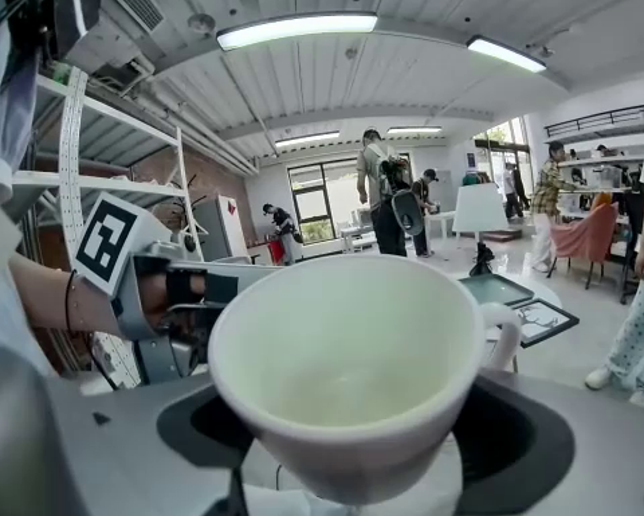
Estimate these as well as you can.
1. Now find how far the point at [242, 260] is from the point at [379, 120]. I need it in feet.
Best guess: 12 feet.
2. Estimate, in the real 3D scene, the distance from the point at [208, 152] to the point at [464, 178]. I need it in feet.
Roughly 19 feet in a straight line.
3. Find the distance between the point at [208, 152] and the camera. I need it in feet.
Maybe 10 feet.
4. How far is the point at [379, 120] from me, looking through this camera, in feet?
11 feet.
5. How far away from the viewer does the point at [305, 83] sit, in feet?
Maybe 8 feet.
